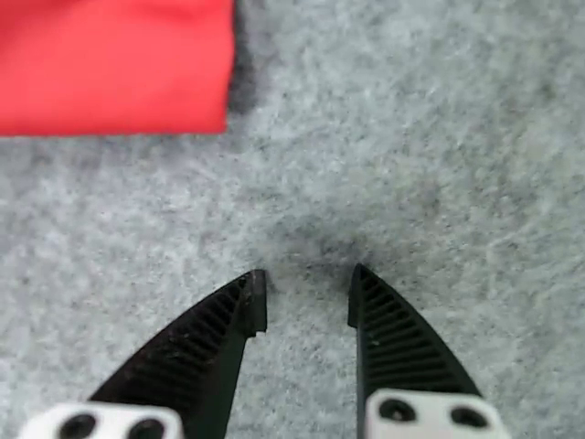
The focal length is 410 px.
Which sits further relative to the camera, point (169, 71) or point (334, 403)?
point (334, 403)

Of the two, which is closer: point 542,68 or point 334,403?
point 542,68

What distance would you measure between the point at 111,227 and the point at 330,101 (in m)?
0.067

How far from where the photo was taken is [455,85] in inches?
4.06

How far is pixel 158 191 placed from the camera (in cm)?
11.0

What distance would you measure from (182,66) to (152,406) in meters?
0.066

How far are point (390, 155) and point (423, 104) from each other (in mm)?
15

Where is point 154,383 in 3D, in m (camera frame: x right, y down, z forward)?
(-0.026, 0.034, 0.085)

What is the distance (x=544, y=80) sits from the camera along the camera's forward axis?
0.338 ft

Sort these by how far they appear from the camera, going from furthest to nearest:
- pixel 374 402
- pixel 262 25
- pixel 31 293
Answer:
pixel 31 293
pixel 262 25
pixel 374 402

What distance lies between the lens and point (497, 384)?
13.6 cm

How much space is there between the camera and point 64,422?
7.0 cm

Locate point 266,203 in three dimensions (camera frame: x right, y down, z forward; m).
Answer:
(-0.004, -0.003, 0.112)

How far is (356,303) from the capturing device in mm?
109

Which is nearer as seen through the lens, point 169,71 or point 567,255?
point 169,71

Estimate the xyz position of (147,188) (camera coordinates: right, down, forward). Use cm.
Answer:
(-3.5, -0.7, 11.0)

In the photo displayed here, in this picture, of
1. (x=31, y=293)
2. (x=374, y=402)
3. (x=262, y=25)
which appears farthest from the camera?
(x=31, y=293)

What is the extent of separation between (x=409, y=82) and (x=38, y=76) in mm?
83

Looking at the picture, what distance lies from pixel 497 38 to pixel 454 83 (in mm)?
14

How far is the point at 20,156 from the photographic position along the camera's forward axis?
10.6cm

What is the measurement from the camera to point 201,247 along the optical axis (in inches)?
4.57

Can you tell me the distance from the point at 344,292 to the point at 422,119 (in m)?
0.053

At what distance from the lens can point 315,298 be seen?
12.3cm
